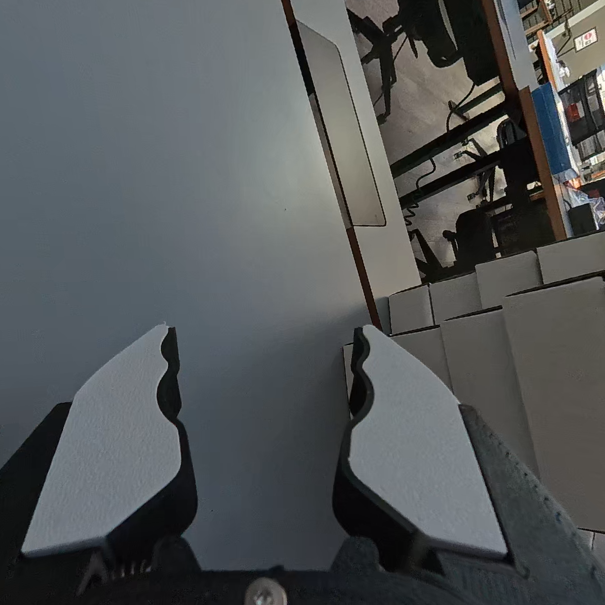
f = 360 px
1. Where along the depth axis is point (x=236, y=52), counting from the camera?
380 mm
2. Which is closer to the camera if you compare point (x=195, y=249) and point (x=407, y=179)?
point (x=195, y=249)
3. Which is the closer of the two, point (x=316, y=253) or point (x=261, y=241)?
point (x=261, y=241)
